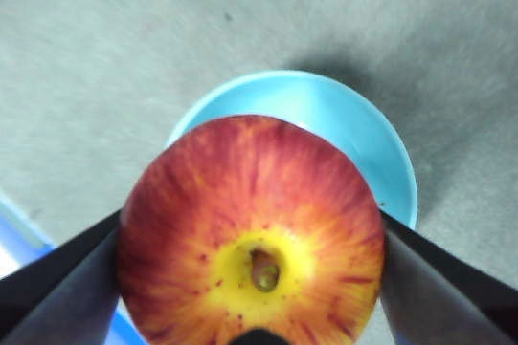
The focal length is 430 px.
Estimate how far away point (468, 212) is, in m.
0.243
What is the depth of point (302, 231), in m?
0.095
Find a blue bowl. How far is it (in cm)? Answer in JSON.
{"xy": [309, 100], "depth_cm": 21.7}
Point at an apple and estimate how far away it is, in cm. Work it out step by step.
Position in the image: (250, 231)
Edge pixels: (118, 239), (383, 239)
Size in pixels = 383 - 118 = 265 px
Real size ≈ 6.4 cm
Depth = focal length × real size / size in pixels = 430 × 6.4 / 265 = 10.4 cm
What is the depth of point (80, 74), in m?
0.272
